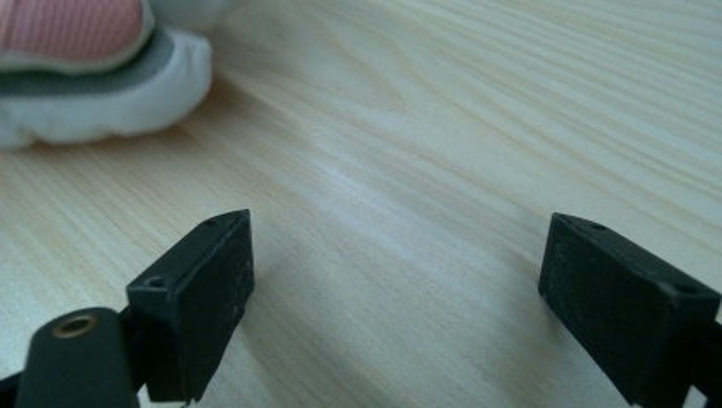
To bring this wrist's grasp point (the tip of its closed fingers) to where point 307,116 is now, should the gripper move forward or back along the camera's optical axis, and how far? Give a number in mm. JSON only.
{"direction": "forward", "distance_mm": 20}

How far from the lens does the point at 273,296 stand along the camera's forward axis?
101 mm

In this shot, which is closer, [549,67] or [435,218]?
[435,218]

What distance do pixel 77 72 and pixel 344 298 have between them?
95mm

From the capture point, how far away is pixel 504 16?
0.521 feet

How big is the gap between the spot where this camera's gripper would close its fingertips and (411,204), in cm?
1.1

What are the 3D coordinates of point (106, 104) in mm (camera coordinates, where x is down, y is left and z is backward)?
(-28, 71, -103)

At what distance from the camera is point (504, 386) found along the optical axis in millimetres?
90

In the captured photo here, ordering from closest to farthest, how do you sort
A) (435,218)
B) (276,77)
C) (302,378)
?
(302,378) → (435,218) → (276,77)

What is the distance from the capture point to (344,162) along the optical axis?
0.122 metres

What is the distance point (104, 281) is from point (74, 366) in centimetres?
6.3

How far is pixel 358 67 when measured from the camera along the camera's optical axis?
0.473 ft

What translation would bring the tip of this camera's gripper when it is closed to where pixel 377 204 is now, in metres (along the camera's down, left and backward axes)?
(-0.008, 0.004, -0.003)

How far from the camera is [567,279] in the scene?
8.0 centimetres

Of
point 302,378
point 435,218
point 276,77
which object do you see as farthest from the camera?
point 276,77

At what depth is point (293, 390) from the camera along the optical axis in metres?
0.090

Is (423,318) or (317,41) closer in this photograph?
(423,318)

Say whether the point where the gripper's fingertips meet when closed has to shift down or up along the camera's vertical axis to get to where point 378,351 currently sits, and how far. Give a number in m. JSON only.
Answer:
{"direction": "down", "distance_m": 0.029}

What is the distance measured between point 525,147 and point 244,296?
101mm

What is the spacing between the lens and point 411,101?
0.445 feet

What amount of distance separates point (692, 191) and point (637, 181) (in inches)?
0.64

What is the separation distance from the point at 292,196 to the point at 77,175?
0.072 m

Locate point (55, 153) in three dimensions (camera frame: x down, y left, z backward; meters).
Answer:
(-0.017, 0.103, -0.124)

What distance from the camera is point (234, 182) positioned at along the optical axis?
11.9 centimetres

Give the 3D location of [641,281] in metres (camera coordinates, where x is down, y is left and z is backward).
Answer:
(0.013, -0.047, -0.062)

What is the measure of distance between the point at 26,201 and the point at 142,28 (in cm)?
6.7

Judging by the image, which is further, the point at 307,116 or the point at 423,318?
the point at 307,116
